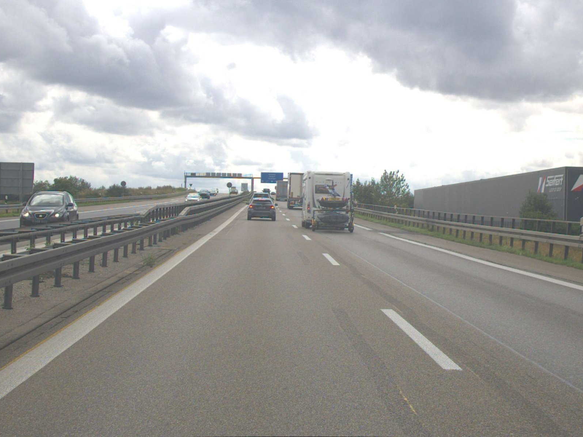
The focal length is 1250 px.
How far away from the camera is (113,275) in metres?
23.5

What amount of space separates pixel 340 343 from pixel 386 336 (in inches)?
31.3

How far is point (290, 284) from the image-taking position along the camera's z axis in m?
21.8

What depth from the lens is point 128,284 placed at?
2159 centimetres

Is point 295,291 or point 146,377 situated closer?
point 146,377

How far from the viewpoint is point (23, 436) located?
787 centimetres

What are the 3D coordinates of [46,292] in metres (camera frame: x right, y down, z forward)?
(-3.61, 1.09, 18.41)

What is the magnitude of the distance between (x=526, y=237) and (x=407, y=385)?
1312 inches

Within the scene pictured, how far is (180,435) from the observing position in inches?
310

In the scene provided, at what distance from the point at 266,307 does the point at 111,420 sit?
8.85 meters

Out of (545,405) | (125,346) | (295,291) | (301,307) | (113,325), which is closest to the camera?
(545,405)

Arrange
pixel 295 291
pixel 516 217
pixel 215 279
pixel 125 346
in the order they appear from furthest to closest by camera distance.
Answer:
pixel 516 217
pixel 215 279
pixel 295 291
pixel 125 346

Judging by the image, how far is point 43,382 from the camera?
10169mm

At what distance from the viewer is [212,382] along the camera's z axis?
1026 cm

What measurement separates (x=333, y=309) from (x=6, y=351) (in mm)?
5678

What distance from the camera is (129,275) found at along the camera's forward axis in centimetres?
2382

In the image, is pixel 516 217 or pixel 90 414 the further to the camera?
pixel 516 217

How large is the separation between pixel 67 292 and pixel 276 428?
11486 millimetres

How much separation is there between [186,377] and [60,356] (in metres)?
1.81

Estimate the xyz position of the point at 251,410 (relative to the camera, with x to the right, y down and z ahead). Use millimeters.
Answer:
(-287, 1371, 8958)

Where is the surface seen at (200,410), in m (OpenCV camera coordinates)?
(-0.65, 1.36, 8.87)

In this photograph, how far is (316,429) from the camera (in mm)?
8258

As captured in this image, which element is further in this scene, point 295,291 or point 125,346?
point 295,291
